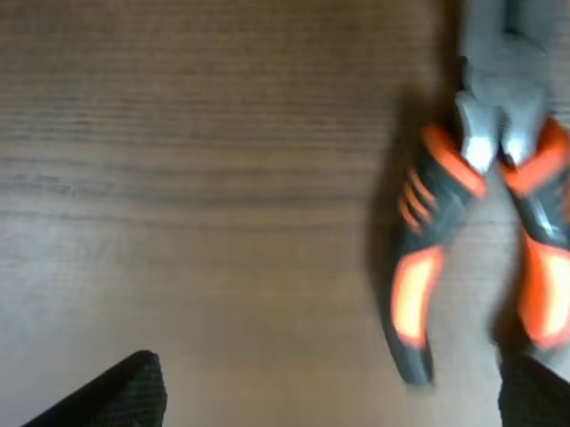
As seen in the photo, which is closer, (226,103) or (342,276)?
(226,103)

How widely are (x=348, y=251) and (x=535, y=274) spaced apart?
0.054 m

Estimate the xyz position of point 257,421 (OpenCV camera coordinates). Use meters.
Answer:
(-0.011, 0.089, 0.209)

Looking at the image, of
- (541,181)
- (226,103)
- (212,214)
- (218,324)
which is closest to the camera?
(541,181)

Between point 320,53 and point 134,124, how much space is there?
0.056 metres

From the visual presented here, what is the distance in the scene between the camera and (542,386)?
0.245ft

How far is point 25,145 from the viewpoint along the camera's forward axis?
0.147 meters

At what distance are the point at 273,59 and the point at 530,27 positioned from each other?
59 millimetres

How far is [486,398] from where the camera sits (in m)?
0.177

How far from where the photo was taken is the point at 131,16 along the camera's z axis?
0.119m

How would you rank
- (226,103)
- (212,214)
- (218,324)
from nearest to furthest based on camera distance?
(226,103)
(212,214)
(218,324)

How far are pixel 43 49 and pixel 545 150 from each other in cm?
12.8

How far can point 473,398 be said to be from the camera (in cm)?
17.8

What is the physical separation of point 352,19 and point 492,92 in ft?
0.119

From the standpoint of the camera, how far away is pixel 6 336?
202 millimetres

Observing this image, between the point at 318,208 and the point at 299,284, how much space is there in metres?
0.032

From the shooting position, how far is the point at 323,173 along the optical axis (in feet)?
0.440

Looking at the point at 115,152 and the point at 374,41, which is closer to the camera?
the point at 374,41

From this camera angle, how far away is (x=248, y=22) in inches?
4.52

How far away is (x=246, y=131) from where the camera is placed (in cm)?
13.1

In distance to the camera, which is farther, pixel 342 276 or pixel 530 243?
pixel 342 276

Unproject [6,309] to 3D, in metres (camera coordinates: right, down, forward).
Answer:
(-0.105, 0.037, 0.193)

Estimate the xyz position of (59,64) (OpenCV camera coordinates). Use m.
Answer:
(-0.058, -0.039, 0.130)
